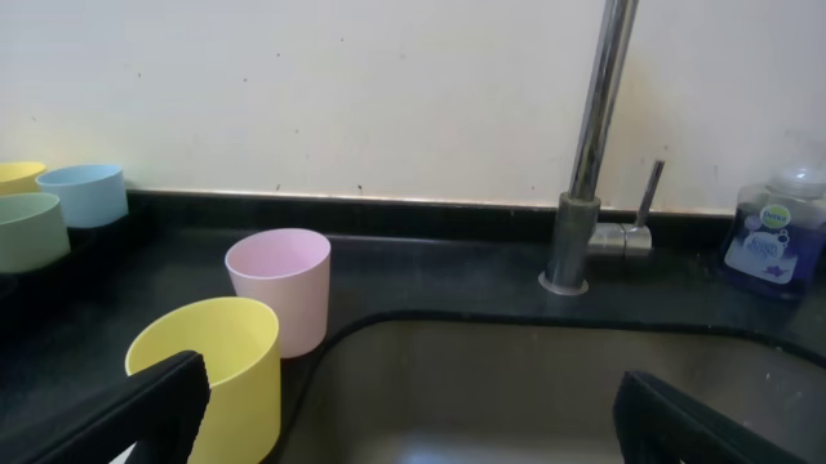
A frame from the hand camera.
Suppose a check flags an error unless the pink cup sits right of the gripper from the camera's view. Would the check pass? no
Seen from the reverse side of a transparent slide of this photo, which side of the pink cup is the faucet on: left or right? left
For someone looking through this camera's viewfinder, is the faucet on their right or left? right
